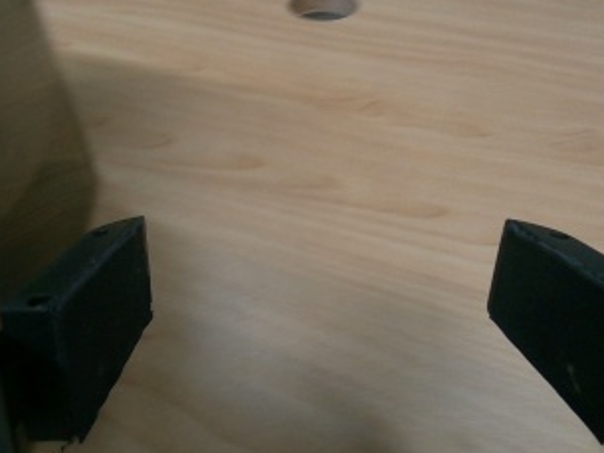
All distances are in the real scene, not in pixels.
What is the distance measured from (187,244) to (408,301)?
8.9cm

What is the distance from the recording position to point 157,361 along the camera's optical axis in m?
0.14

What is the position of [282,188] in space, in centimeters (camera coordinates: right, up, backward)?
(-0.9, 1.7, -19.3)

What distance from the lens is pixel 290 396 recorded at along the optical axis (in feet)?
0.45

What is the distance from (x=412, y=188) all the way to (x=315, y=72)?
102 millimetres

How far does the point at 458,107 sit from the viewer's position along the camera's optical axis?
0.23 meters

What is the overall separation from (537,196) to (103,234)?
0.18 m

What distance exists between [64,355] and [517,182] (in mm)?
191

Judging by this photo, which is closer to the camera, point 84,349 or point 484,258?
point 84,349

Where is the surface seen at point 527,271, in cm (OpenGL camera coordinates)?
(4.4, -0.9, -8.7)

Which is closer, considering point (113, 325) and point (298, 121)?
point (113, 325)

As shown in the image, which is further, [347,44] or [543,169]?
[347,44]

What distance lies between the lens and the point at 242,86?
0.24 metres

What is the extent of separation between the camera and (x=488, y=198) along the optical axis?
190 millimetres

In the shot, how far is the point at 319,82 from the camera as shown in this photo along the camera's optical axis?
0.24m

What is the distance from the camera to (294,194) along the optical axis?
190 millimetres

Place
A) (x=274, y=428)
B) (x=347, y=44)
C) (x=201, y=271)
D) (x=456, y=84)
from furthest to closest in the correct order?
(x=347, y=44)
(x=456, y=84)
(x=201, y=271)
(x=274, y=428)

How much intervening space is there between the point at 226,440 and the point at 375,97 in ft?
0.60

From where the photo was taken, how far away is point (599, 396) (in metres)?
0.07

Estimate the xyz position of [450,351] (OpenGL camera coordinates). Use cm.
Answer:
(5.0, -4.2, -14.8)

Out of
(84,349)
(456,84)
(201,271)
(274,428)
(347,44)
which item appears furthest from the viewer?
(347,44)

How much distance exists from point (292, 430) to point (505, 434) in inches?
2.52

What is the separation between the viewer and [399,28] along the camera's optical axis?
28.1 cm
